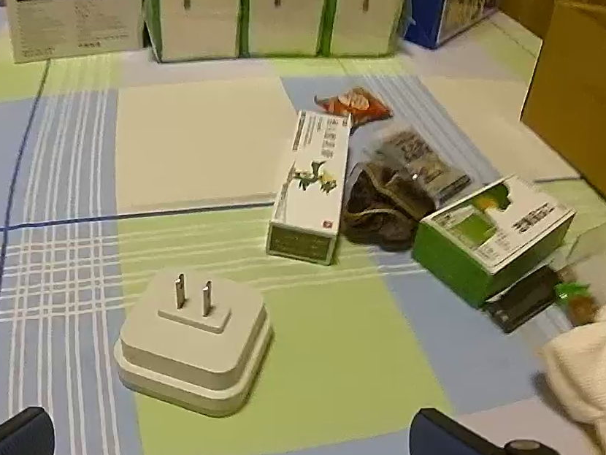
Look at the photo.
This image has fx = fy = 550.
Prompt: For the white plug adapter to end up at the red snack packet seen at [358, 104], does it shift right or left?
Response: right

Prompt: Is the red snack packet farther from or closer to the camera than the white plug adapter? State which.
Response: farther

Prompt: Is the white plug adapter narrow enough to fit between gripper fingers that open to 30 mm? True or false?
Response: False

